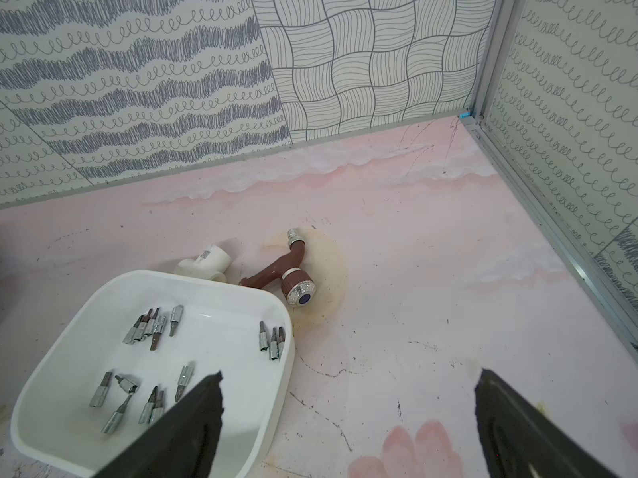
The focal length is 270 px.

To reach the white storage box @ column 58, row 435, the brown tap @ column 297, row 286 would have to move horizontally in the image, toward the left.
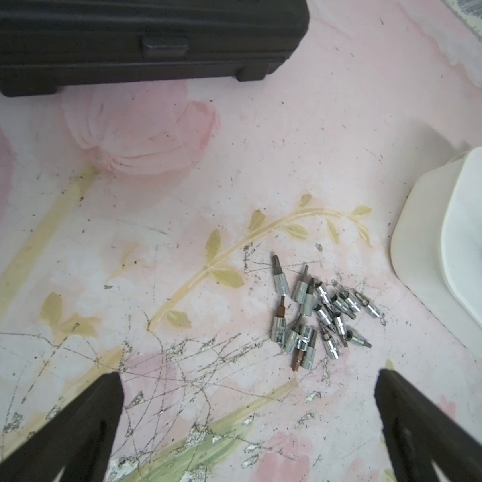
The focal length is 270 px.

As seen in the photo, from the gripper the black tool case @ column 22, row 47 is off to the left.
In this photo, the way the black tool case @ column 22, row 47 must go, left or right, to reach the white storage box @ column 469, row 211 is right.
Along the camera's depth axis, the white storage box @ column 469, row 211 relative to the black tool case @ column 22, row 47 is farther.
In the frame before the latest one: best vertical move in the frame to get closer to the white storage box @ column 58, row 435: down
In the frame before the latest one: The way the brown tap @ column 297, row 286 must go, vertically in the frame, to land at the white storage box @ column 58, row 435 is down.
